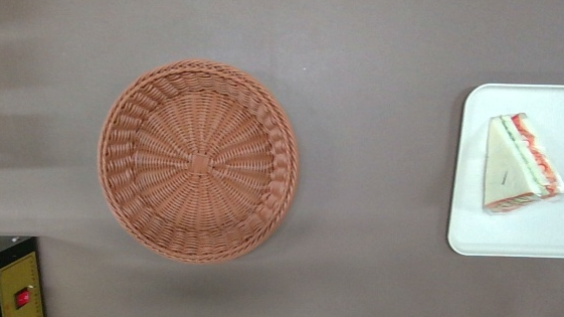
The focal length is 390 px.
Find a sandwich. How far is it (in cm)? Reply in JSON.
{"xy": [520, 164], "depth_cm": 52.7}
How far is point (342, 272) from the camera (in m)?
0.647
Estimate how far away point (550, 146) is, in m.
0.594
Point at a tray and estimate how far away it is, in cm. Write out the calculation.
Position in the image: (554, 235)
Endpoints: (510, 256), (513, 85)
Apparent span = √((513 - 510)² + (256 - 85)²) = 171 px
Actual span ≈ 26.6 cm
Depth = focal length × actual span / apparent span = 390 × 26.6 / 171 = 60.7 cm
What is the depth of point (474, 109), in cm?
58.5
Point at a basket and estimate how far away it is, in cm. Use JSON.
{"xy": [199, 161], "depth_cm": 60.8}
